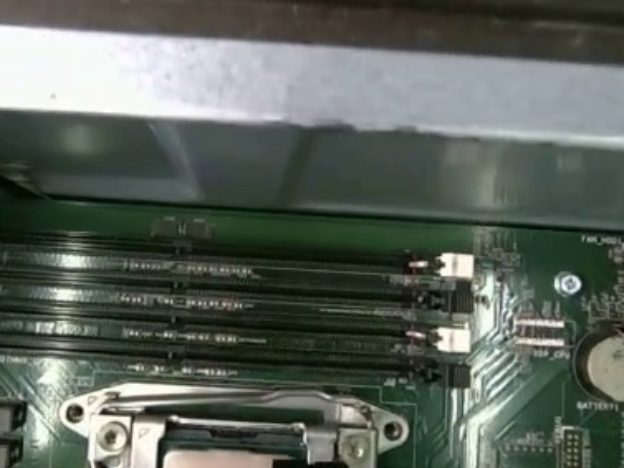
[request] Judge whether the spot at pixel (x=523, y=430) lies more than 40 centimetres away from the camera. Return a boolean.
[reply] False
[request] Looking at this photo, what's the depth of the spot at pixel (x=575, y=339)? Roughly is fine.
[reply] 21 centimetres.
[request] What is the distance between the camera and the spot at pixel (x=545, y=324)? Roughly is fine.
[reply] 21 centimetres.
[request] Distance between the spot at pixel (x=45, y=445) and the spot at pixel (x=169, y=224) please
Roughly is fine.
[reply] 7 centimetres.
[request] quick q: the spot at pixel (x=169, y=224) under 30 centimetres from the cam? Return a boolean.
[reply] True
